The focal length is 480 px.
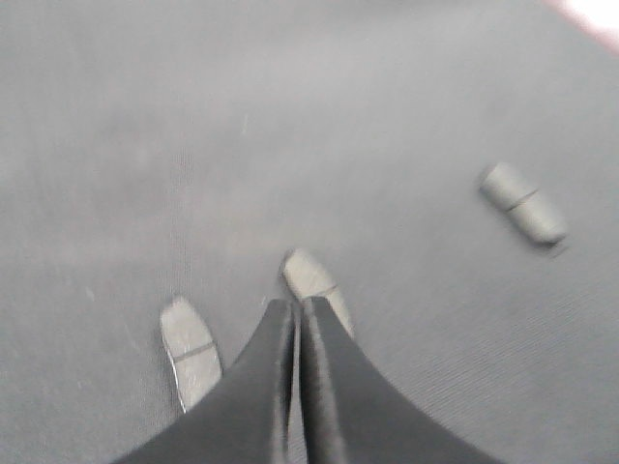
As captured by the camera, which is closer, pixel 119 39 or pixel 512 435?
pixel 512 435

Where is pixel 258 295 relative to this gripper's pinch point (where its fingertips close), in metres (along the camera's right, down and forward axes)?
(-0.036, 0.044, 0.302)

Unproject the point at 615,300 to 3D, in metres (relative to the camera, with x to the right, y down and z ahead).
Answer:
(0.300, 0.083, 0.455)

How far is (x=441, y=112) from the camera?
61.4 cm

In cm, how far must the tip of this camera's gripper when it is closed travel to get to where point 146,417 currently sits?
28.3

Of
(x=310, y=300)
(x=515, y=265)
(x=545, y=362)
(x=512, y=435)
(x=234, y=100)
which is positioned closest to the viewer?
(x=310, y=300)

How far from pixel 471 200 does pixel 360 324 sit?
20.2 centimetres

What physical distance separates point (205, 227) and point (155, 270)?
64 millimetres

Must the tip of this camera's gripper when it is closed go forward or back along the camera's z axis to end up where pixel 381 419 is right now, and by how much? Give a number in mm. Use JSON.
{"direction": "back", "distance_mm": 52}

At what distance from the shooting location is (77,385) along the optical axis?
361 mm

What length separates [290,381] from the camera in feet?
0.31

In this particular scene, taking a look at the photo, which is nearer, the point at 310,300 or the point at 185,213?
the point at 310,300

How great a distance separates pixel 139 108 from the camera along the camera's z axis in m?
0.56

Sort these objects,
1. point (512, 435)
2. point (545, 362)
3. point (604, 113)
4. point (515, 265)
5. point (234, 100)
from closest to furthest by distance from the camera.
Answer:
point (512, 435) → point (545, 362) → point (515, 265) → point (234, 100) → point (604, 113)

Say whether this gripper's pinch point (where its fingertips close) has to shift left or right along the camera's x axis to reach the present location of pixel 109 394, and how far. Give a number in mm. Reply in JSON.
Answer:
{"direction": "left", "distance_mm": 141}

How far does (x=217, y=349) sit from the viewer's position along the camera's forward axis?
0.39m

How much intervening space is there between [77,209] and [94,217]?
0.02 metres

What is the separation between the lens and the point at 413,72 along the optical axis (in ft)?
2.19

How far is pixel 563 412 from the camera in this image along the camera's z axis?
383 millimetres

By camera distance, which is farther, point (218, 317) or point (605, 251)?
point (605, 251)

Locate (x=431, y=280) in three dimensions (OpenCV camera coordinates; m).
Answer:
(0.125, 0.064, 0.448)

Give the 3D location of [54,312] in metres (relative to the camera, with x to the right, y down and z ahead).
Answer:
(-0.200, 0.083, 0.395)

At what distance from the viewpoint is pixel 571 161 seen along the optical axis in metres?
0.57

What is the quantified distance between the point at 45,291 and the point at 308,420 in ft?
1.22

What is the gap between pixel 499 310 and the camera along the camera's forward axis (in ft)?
1.43

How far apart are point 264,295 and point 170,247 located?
0.10 metres

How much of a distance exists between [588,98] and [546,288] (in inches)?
13.84
